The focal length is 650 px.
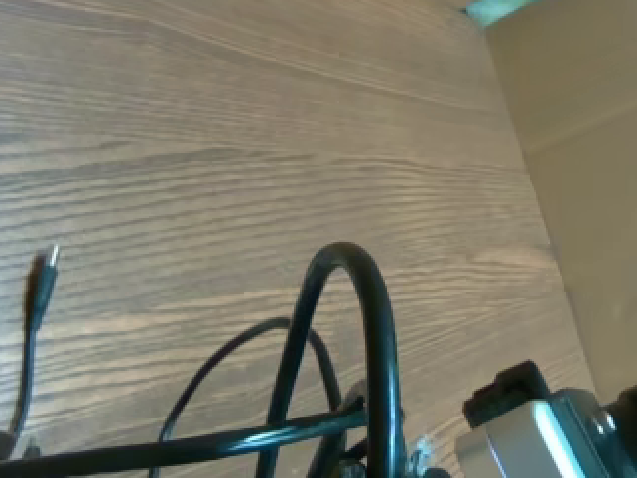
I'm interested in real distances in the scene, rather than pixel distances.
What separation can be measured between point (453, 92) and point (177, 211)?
0.512 meters

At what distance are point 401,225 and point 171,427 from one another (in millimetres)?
348

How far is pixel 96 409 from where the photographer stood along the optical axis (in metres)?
0.401

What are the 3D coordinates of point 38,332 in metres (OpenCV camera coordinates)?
(-0.159, 0.054, 0.393)

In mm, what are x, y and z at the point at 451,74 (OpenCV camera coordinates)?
(186, -229, 892)

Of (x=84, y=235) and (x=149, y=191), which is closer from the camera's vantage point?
(x=84, y=235)

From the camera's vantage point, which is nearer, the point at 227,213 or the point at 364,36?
the point at 227,213

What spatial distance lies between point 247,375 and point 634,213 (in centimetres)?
65.4

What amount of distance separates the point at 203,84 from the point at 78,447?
0.299 metres

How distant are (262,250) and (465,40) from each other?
1.931ft

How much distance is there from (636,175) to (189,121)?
0.652 metres

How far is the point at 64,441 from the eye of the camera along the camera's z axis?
38.3cm

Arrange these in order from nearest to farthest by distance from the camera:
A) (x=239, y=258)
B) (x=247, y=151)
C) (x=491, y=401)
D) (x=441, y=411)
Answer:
(x=491, y=401)
(x=239, y=258)
(x=247, y=151)
(x=441, y=411)

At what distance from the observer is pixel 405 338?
63.4cm

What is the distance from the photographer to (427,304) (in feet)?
2.224

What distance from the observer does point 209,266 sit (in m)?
0.493

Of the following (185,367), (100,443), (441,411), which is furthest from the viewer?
(441,411)

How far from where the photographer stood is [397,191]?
0.703 metres

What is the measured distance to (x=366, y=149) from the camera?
27.06 inches

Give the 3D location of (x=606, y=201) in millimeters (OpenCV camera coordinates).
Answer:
(423, -56, 905)

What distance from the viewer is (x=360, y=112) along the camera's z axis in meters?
0.700

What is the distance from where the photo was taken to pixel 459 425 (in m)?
0.652
